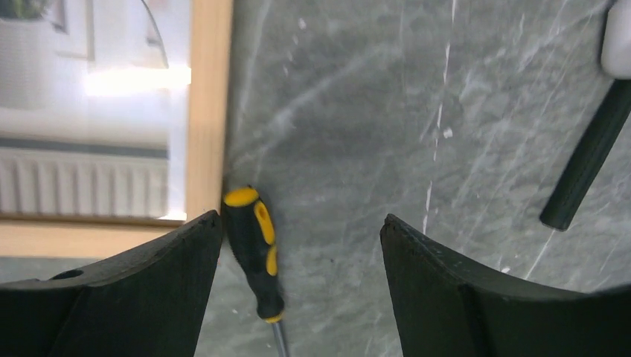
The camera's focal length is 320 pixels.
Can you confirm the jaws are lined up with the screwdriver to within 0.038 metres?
No.
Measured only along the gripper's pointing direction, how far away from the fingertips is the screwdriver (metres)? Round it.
0.02 metres.
